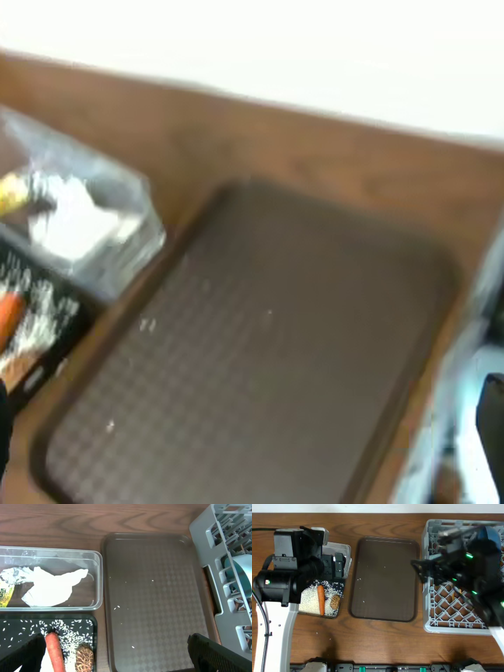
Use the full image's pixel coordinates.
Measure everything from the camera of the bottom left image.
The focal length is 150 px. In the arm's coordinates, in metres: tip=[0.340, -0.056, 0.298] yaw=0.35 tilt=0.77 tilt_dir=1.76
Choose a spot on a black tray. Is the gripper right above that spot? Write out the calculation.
Black tray: pixel (86, 624)
Where the gripper would land: (97, 637)
Offset right in the picture ≈ -0.032 m
Offset up in the picture ≈ 0.030 m
Picture right, in the arm's axes = (cos(yaw), sin(yaw)) = (cos(0.35), sin(0.35)) = (0.939, 0.343)
Picture up, in the arm's axes = (-sin(yaw), cos(yaw)) = (-0.343, 0.939)
Move = offset right × picture right + offset up × picture up = -0.032 × (0.939, 0.343) + 0.030 × (-0.343, 0.939) = (-0.040, 0.017) m
New position = tip + move = (0.340, -0.056) + (-0.040, 0.017) = (0.300, -0.039) m
Length of the move = √((-0.040)² + 0.017²) = 0.043 m
Lined up (within 0.02 m)? 0.043 ≥ 0.02, so no
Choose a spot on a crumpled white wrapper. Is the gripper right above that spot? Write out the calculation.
Crumpled white wrapper: pixel (51, 585)
Where the gripper would land: (97, 637)
Offset right in the picture ≈ -0.123 m
Offset up in the picture ≈ 0.121 m
Picture right, in the arm's axes = (cos(yaw), sin(yaw)) = (cos(0.35), sin(0.35)) = (0.939, 0.343)
Picture up, in the arm's axes = (-sin(yaw), cos(yaw)) = (-0.343, 0.939)
Move = offset right × picture right + offset up × picture up = -0.123 × (0.939, 0.343) + 0.121 × (-0.343, 0.939) = (-0.157, 0.071) m
New position = tip + move = (0.340, -0.056) + (-0.157, 0.071) = (0.183, 0.015) m
Length of the move = √((-0.157)² + 0.071²) = 0.172 m
Lined up (within 0.02 m)? 0.172 ≥ 0.02, so no
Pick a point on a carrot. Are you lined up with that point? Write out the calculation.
Carrot: pixel (53, 651)
Where the gripper would land: (97, 637)
Offset right in the picture ≈ -0.098 m
Offset up in the picture ≈ -0.031 m
Picture right, in the arm's axes = (cos(yaw), sin(yaw)) = (cos(0.35), sin(0.35)) = (0.939, 0.343)
Picture up, in the arm's axes = (-sin(yaw), cos(yaw)) = (-0.343, 0.939)
Move = offset right × picture right + offset up × picture up = -0.098 × (0.939, 0.343) + (-0.031) × (-0.343, 0.939) = (-0.081, -0.063) m
New position = tip + move = (0.340, -0.056) + (-0.081, -0.063) = (0.259, -0.119) m
Length of the move = √((-0.081)² + (-0.063)²) = 0.103 m
Lined up (within 0.02 m)? 0.103 ≥ 0.02, so no
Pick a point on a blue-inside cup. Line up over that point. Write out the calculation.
Blue-inside cup: pixel (247, 574)
Where the gripper would land: (97, 637)
Offset right in the picture ≈ 0.339 m
Offset up in the picture ≈ 0.146 m
Picture right, in the arm's axes = (cos(yaw), sin(yaw)) = (cos(0.35), sin(0.35)) = (0.939, 0.343)
Picture up, in the arm's axes = (-sin(yaw), cos(yaw)) = (-0.343, 0.939)
Move = offset right × picture right + offset up × picture up = 0.339 × (0.939, 0.343) + 0.146 × (-0.343, 0.939) = (0.268, 0.253) m
New position = tip + move = (0.340, -0.056) + (0.268, 0.253) = (0.608, 0.197) m
Length of the move = √(0.268² + 0.253²) = 0.369 m
Already lined up (within 0.02 m)? 0.369 ≥ 0.02, so no
